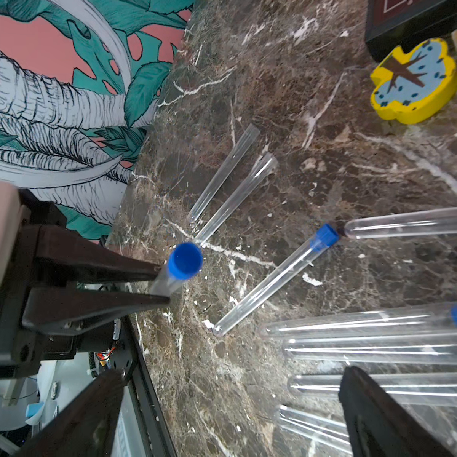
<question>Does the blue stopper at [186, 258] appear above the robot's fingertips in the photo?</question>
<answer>Yes.</answer>
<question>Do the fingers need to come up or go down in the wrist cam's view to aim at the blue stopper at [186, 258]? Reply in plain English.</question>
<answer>In the camera picture, the jaws need to travel toward the blue stopper at [186, 258] by going up.</answer>
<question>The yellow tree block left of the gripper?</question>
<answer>No.</answer>
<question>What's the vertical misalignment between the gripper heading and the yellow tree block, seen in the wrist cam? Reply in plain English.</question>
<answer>The end-effector-frame vertical offset from the gripper line to the yellow tree block comes out to 9.9 centimeters up.</answer>
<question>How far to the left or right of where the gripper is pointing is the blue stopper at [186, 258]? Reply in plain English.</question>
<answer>Measured left/right from the fingertips, the blue stopper at [186, 258] sits 2.1 centimeters left.</answer>
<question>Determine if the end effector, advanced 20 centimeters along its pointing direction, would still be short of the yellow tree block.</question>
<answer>No.</answer>
